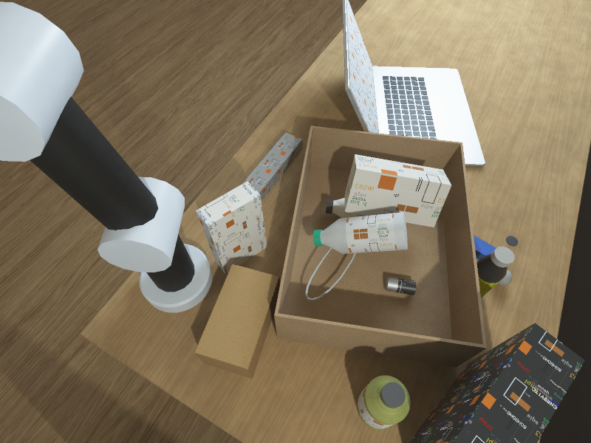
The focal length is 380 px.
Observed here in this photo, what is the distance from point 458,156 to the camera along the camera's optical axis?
2.430ft

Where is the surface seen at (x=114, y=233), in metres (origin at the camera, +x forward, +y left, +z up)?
(0.487, 0.234, -0.016)

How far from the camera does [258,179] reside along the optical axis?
798mm

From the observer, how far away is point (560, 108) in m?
0.97

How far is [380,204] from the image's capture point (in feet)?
2.21

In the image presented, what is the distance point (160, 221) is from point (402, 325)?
17.25 inches

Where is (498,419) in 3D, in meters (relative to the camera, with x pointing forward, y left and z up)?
(0.394, -0.211, -0.207)

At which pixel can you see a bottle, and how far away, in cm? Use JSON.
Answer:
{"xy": [365, 234], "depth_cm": 62.3}

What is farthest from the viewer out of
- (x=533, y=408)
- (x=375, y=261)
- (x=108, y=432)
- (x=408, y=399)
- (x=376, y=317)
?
(x=108, y=432)

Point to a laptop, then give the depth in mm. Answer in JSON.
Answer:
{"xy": [407, 97], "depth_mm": 975}

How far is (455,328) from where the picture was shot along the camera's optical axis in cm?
63.8

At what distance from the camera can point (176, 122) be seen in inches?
78.33

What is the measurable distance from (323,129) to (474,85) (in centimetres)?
53.4

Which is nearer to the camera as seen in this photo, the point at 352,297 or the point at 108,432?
the point at 352,297

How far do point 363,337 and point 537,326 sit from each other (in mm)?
228

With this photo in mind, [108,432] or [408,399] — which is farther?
[108,432]

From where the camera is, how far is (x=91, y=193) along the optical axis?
42.6 cm

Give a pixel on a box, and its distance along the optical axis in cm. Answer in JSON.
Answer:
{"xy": [396, 190], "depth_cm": 65.4}

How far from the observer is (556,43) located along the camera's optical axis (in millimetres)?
1130

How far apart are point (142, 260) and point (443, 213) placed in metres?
0.59
